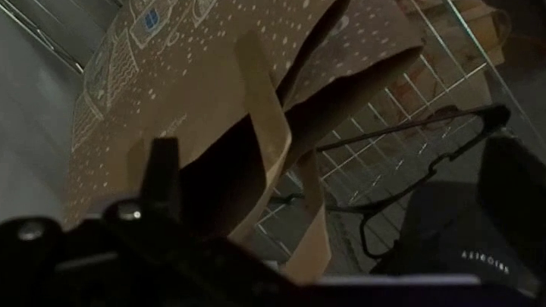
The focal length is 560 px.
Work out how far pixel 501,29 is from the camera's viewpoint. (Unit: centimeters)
Around 108.2 centimetres.
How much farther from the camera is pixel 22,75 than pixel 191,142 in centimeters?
Around 50.5 centimetres.
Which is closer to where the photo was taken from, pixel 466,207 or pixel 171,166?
Pixel 171,166.
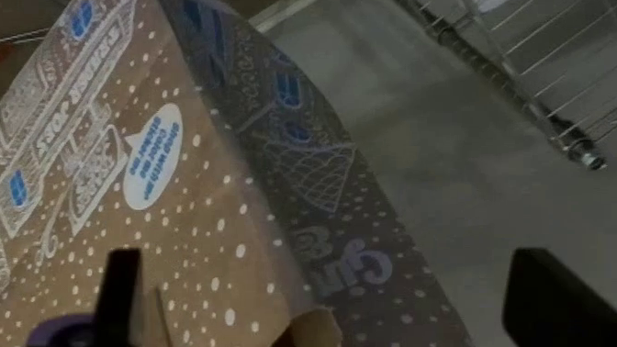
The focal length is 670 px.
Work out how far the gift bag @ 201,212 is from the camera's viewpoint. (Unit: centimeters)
Around 27.2 centimetres.
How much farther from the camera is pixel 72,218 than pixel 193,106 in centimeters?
Around 5.2 centimetres.
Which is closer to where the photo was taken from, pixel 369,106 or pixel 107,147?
Pixel 107,147.
